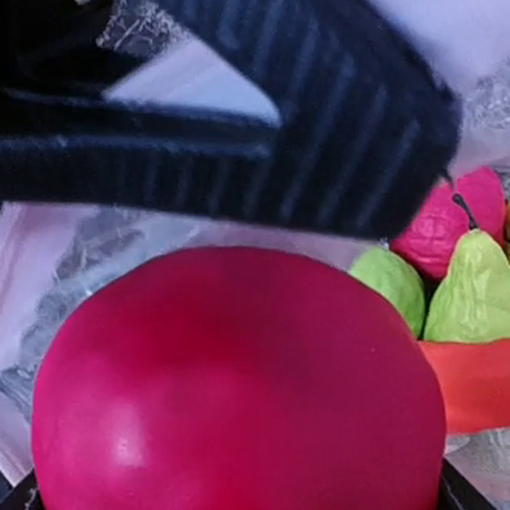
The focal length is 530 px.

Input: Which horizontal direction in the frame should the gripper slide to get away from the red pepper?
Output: left
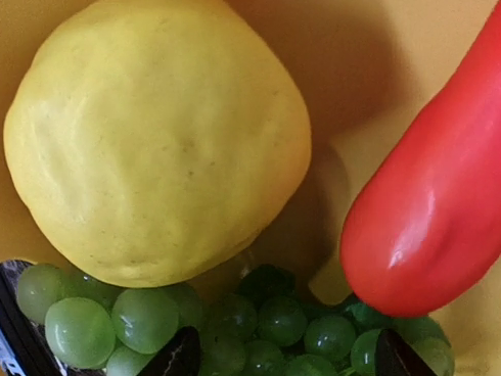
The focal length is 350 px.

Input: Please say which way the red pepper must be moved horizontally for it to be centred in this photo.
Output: left
